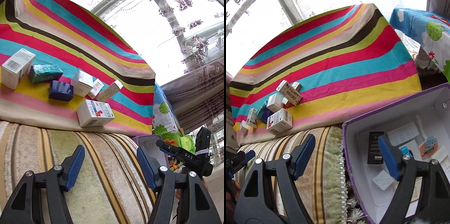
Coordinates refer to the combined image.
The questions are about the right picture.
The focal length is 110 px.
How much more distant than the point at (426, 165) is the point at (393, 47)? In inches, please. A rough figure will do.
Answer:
7 inches.
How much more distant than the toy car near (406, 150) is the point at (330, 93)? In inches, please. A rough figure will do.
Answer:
3 inches.
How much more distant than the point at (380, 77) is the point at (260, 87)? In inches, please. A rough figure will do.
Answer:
8 inches.
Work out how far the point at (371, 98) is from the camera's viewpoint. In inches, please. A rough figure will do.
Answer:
9 inches.
